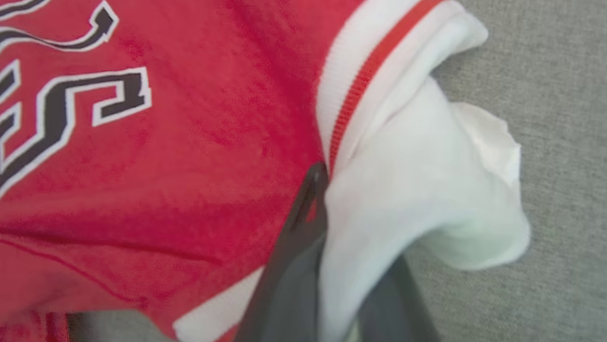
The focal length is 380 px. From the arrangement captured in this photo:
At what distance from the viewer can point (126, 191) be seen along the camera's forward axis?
130 mm

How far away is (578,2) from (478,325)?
0.117 meters

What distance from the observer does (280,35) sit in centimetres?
11.6

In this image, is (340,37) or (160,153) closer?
(340,37)

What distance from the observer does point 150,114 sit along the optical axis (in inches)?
5.41

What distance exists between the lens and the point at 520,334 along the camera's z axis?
0.119 metres

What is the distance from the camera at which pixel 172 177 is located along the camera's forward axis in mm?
132

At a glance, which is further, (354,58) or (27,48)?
(27,48)

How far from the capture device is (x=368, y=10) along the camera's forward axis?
0.100 m

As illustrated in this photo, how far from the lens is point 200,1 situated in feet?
0.471

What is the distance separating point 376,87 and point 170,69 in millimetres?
83

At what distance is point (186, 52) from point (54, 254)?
81 millimetres

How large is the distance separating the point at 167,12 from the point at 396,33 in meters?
0.094

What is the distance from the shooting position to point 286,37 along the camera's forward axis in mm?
115

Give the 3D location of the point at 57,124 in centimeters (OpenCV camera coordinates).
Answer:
(-8.7, -1.6, 13.6)

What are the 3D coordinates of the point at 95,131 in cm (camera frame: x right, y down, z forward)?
(-7.3, -1.4, 13.6)

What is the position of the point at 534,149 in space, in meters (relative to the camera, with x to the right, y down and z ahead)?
(0.077, -0.007, 0.122)

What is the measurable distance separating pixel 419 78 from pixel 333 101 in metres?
0.023

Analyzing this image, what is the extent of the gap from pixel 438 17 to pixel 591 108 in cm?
6.8

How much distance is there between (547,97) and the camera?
4.87 inches

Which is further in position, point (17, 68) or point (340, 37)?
point (17, 68)
